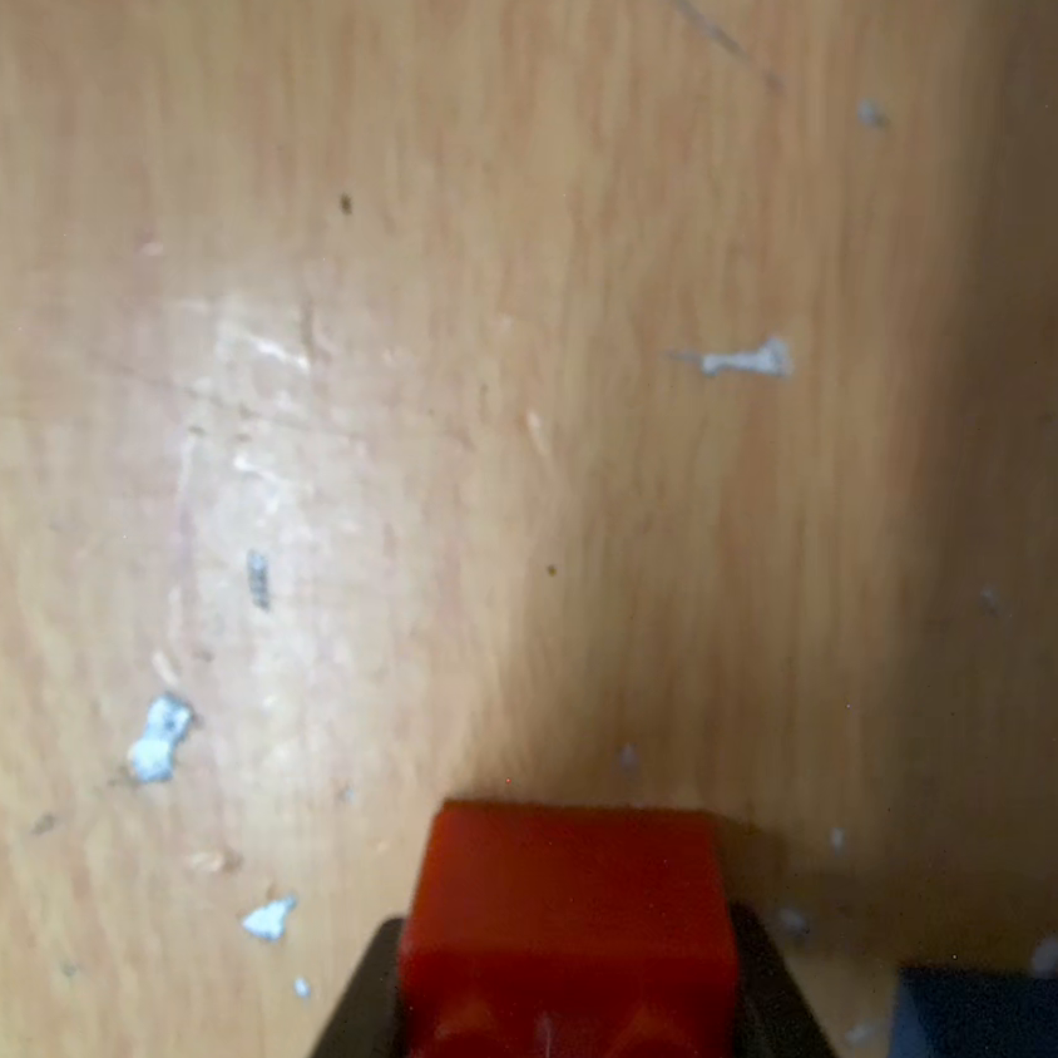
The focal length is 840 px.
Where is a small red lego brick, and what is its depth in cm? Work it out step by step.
Location: (569, 969)
Endpoints: (405, 1020), (731, 1020)
Size in pixels = 731 - 405 = 326 px
Actual size ≈ 3.0 cm
Distance from the camera = focal length · actual size / size in pixels = 840 · 3.0 / 326 = 7.7 cm
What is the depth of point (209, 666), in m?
0.093
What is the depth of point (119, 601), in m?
0.093
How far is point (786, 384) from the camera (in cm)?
8.0
